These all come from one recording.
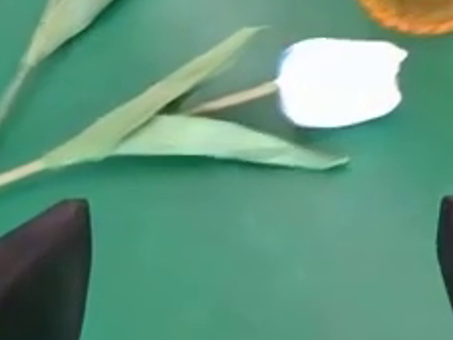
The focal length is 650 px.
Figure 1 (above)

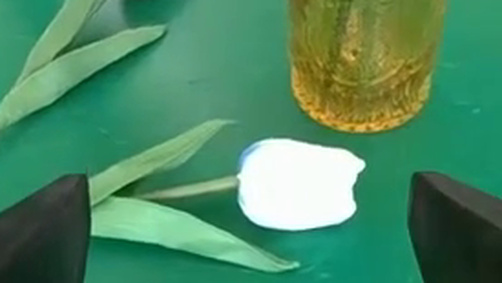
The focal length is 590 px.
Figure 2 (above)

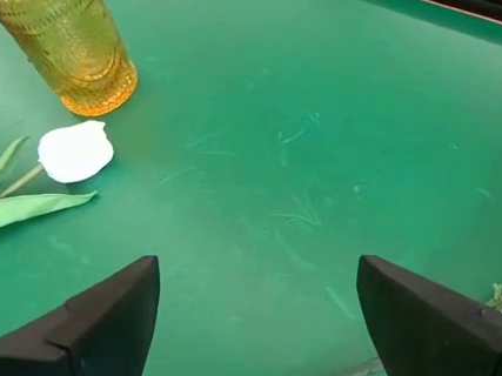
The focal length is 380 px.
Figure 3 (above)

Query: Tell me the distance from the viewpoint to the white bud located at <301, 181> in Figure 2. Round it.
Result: 22 centimeters
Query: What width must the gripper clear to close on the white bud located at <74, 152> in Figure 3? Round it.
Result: 5 centimeters
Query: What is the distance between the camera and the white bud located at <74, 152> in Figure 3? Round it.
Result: 25 centimeters
